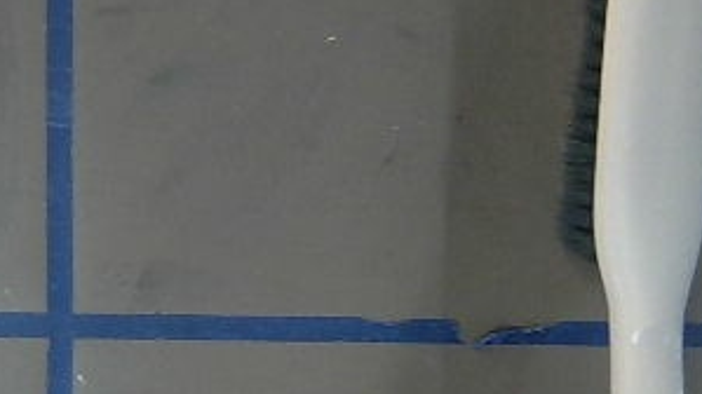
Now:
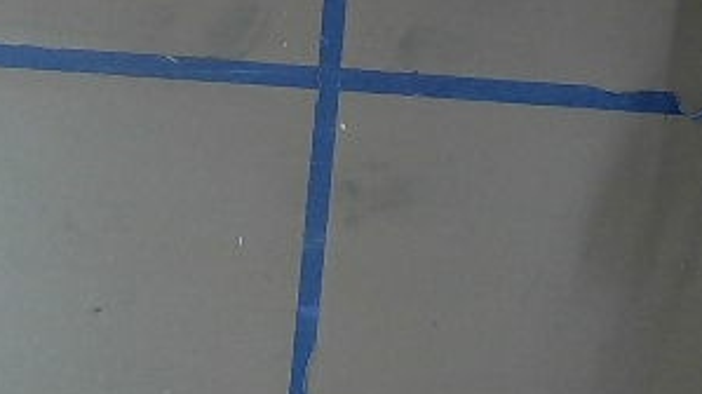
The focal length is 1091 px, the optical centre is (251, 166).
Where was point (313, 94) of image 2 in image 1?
[44, 344]
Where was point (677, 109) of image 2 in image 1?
[455, 337]
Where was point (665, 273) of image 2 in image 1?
out of view
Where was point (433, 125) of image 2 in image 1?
[181, 371]
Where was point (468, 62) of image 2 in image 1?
[215, 299]
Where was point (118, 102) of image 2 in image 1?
out of view
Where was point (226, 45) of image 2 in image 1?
out of view
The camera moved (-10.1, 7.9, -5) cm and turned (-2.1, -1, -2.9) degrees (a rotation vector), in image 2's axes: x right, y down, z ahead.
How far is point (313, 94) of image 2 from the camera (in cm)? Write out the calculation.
In image 1: (44, 344)
Lens distortion: small
Corrected for the turn = (44, 344) rotated by (2.1, 1, 2.9) degrees = (57, 293)
Disparity in x = 57 - 313 = -256 px
Pixels from centre = 57 - 251 = -194 px
Depth = (focal length * move right - pixels from centre * move ahead) / disparity = (1091 * (-10.1) - (-194) * (-5)) / (-256) = (-11019.1 - 970) / (-256) = -11989.1 / (-256) = 46.8 cm
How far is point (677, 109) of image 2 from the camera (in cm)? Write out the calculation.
In image 1: (455, 337)
Lens distortion: small
Corrected for the turn = (455, 337) rotated by (2.1, 1, 2.9) degrees = (466, 307)
Disparity in x = 466 - 677 = -211 px
Pixels from centre = 466 - 251 = 215 px
Depth = (focal length * move right - pixels from centre * move ahead) / disparity = (1091 * (-10.1) - 215 * (-5)) / (-211) = (-11019.1 - (-1075)) / (-211) = -9944.1 / (-211) = 47.1 cm
